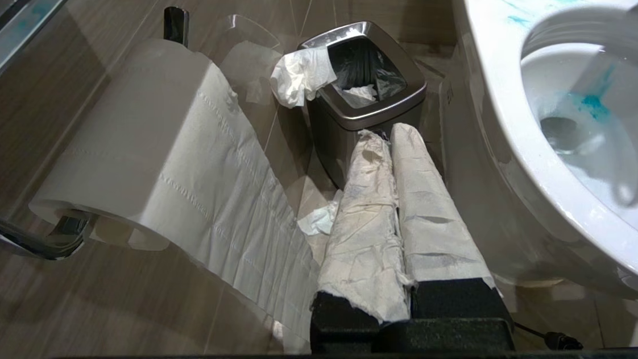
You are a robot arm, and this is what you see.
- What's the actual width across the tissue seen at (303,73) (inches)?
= 4.0
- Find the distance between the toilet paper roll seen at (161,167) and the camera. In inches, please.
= 6.9
